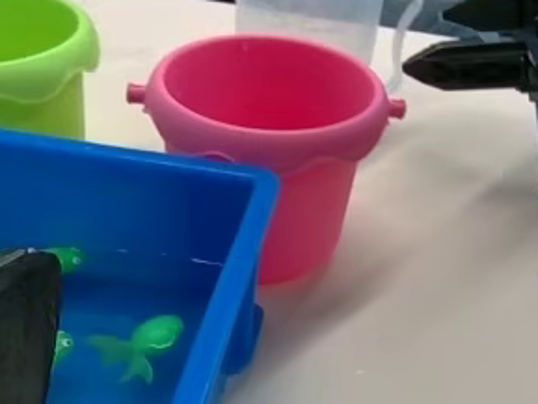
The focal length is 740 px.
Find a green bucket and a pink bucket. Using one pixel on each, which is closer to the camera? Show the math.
Green bucket: pixel (17, 80), depth ≈ 34.2 cm
Pink bucket: pixel (295, 108), depth ≈ 39.4 cm
Depths: 34.2 < 39.4
Closer to the camera: green bucket
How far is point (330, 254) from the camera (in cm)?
38.8
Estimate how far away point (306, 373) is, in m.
0.327
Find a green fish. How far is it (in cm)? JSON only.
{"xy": [155, 337], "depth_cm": 31.0}
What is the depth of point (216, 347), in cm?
23.3
